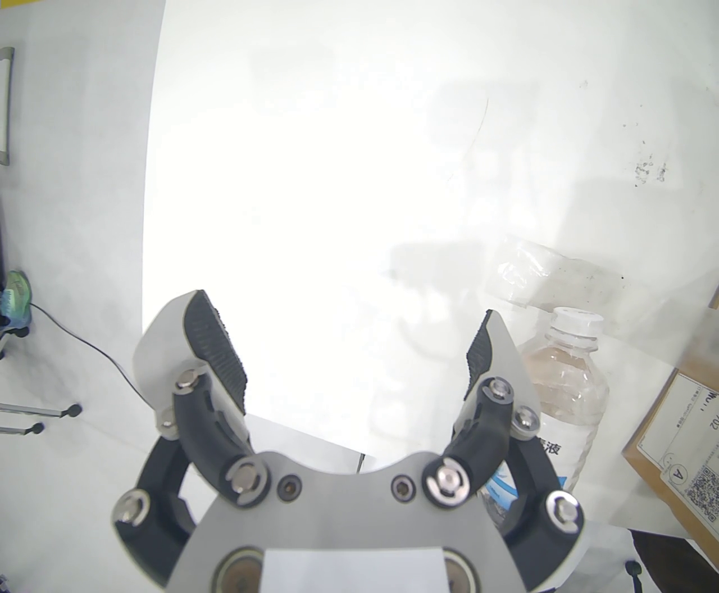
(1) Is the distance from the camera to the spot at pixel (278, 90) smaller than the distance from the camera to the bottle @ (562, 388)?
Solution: Nope
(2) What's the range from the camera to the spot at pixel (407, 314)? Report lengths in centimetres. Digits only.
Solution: 23.1
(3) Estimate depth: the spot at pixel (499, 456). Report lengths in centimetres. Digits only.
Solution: 6.9
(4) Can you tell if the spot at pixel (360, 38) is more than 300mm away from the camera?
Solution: Nope
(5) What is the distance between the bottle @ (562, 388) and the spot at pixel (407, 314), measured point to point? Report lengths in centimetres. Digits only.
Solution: 11.8
